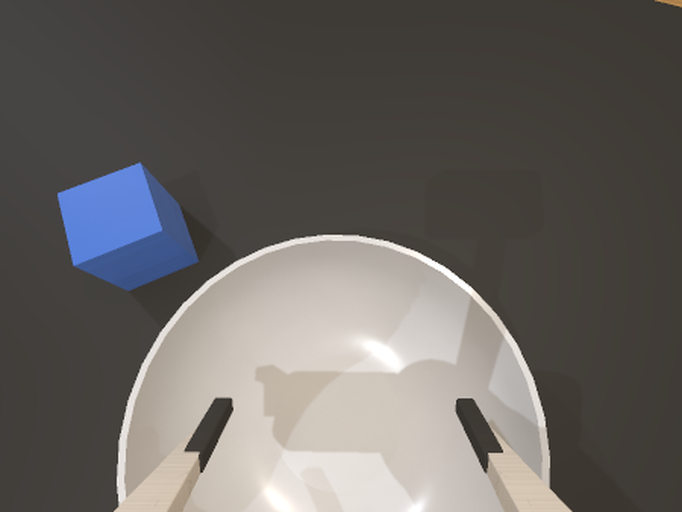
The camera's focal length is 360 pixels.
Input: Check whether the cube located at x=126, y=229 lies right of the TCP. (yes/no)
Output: no
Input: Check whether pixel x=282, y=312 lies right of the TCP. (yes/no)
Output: no
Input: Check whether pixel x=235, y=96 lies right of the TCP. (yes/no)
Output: no
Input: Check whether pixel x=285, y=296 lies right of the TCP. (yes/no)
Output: no
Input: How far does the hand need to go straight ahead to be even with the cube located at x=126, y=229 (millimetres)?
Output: Still 45 millimetres.
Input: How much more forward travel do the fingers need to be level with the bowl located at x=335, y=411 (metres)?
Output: Still 0.029 metres.
